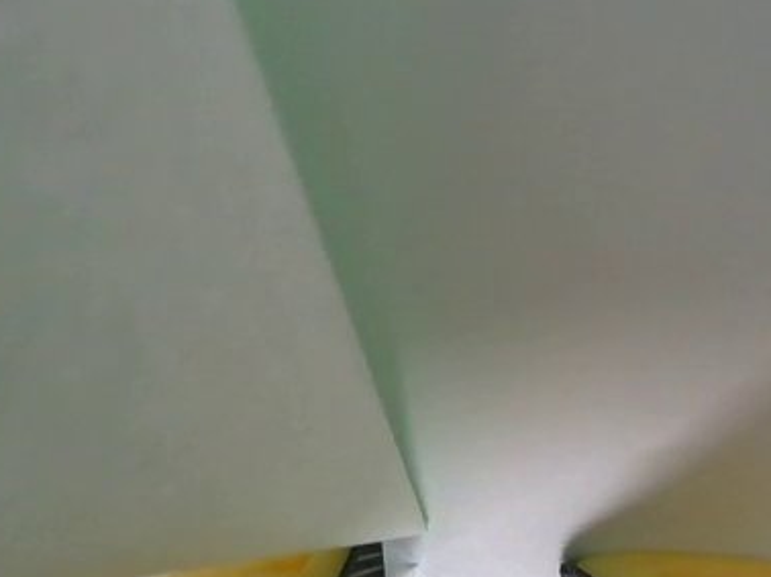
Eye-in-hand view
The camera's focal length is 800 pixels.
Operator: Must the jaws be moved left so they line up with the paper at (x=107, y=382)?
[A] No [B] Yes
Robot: [B] Yes
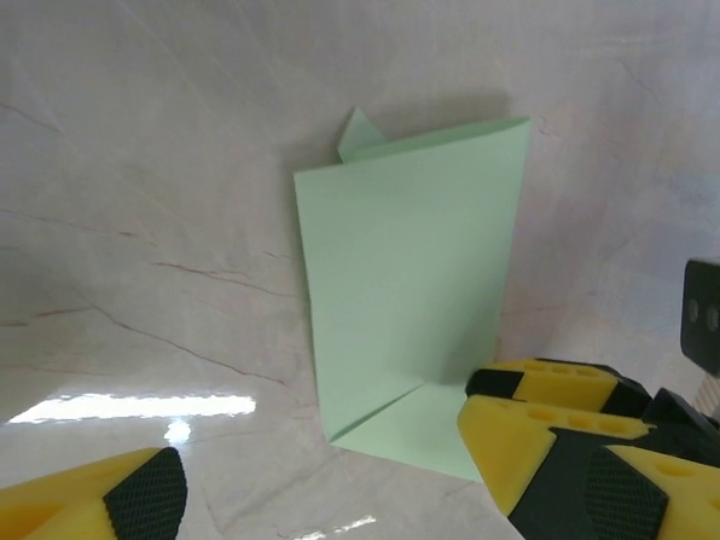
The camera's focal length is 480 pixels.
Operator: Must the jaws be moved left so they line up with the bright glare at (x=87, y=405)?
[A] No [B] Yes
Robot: [B] Yes
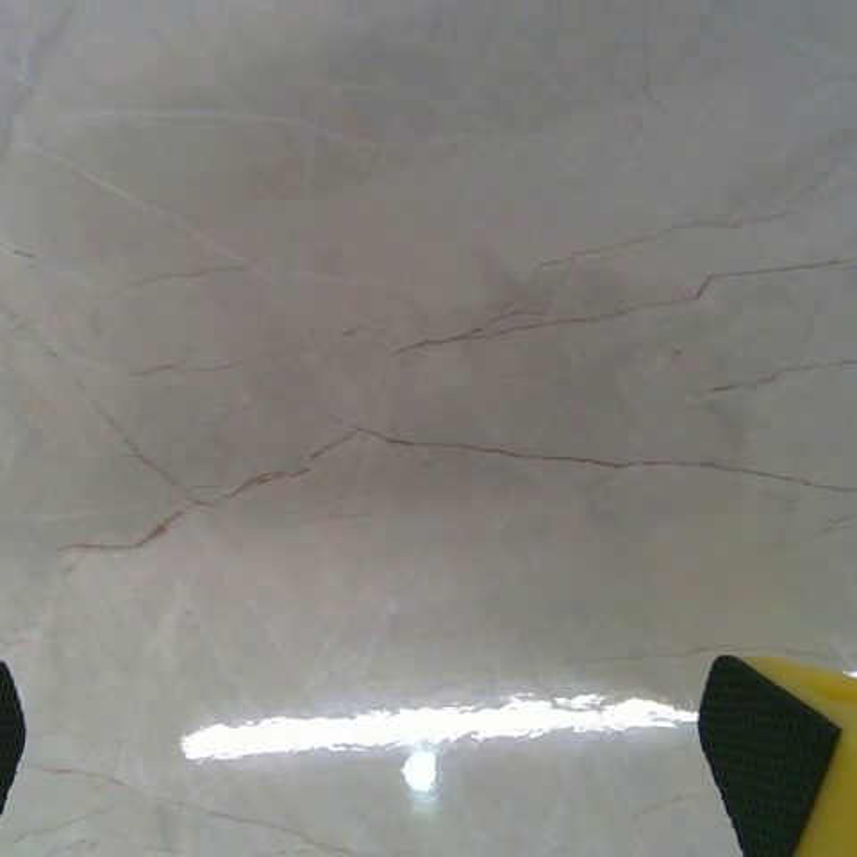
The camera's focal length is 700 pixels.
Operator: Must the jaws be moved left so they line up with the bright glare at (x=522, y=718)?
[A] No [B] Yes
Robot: [A] No
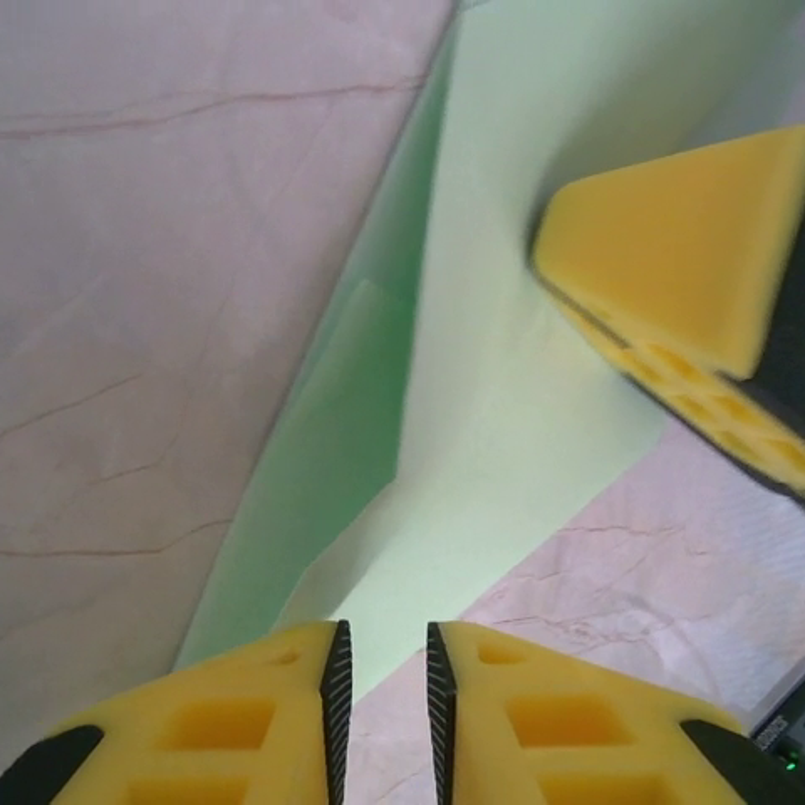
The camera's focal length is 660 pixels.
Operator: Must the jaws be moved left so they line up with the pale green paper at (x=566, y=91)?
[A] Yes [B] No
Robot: [B] No
